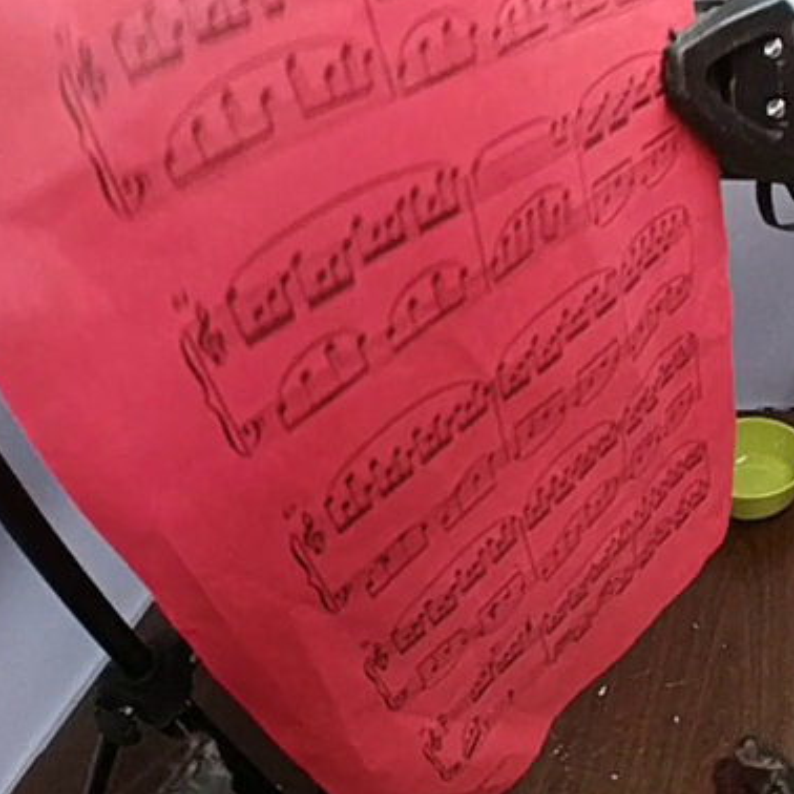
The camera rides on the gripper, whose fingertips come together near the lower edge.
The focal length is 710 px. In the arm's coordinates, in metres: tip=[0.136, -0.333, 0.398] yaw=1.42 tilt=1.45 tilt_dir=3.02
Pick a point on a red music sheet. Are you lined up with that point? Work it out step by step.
Red music sheet: at (406, 311)
Going straight down, the gripper lands: below the image
Gap right in the image ≈ -0.002 m
Gap up in the image ≈ 0.073 m
Image right, in the arm's axes = (cos(yaw), sin(yaw)) = (cos(1.42), sin(1.42)) = (0.150, 0.989)
Image up, in the arm's axes = (-sin(yaw), cos(yaw)) = (-0.989, 0.150)
Move = gap right × image right + gap up × image up = -0.002 × (0.150, 0.989) + 0.073 × (-0.989, 0.150) = (-0.072, 0.009) m
Goal = tip + move = (0.136, -0.333) + (-0.072, 0.009) = (0.064, -0.324) m
Length of the move = √((-0.072)² + 0.009²) = 0.073 m
Lined up (within 0.02 m)? 0.073 ≥ 0.02, so no
